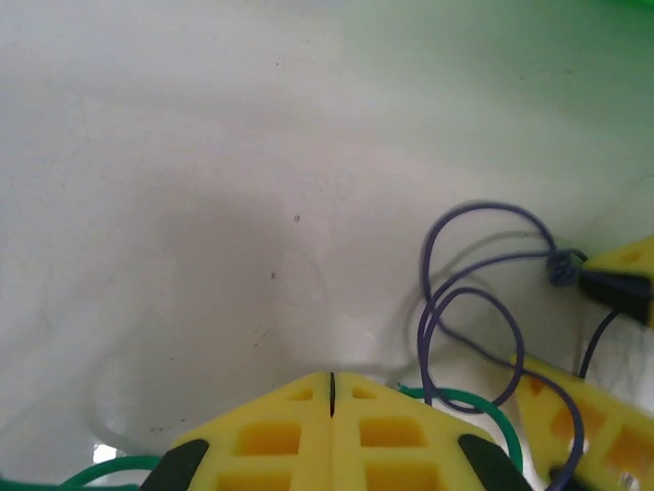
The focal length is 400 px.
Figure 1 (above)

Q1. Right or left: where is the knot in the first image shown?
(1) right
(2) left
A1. 1

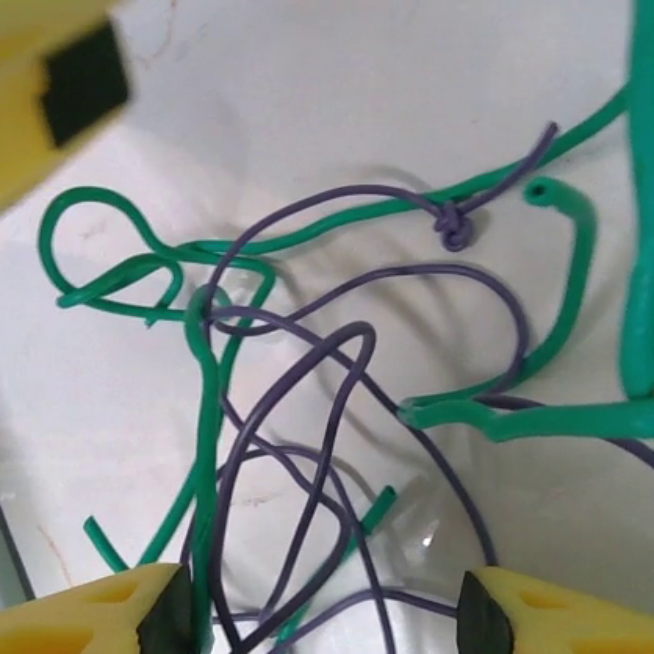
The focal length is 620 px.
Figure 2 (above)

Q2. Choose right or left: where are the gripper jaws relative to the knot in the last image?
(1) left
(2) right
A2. 1

